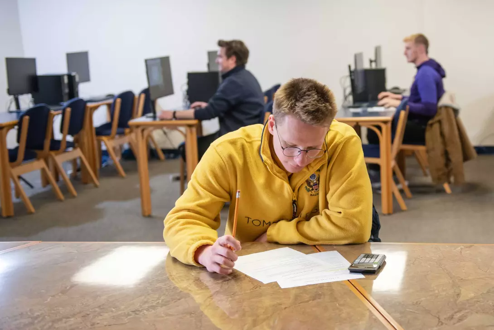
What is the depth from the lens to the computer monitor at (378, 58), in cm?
581.6
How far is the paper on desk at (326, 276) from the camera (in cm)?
122.5
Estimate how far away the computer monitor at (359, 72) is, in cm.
505.1
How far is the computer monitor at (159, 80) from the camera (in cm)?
448.0
